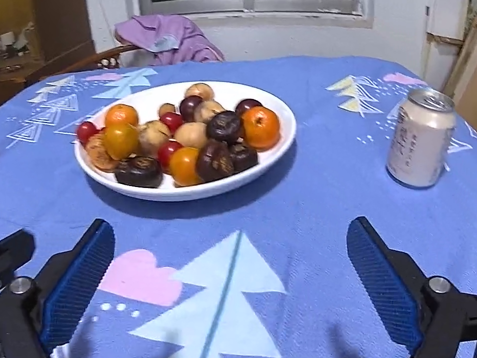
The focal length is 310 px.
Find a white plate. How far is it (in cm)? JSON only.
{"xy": [228, 94], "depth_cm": 44.3}
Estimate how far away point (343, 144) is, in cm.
35.8
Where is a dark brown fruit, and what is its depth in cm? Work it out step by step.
Pixel: (225, 126)
Edges: (207, 127), (242, 127)
Apparent size = 242 − 207 = 35 px
True size ≈ 3.6 cm
Distance = focal length × true size ÷ apparent size = 310 × 3.6 ÷ 35 = 31.9 cm
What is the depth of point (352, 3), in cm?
132.3
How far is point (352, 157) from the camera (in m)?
0.336
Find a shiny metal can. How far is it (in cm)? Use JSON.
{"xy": [425, 123], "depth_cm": 24.5}
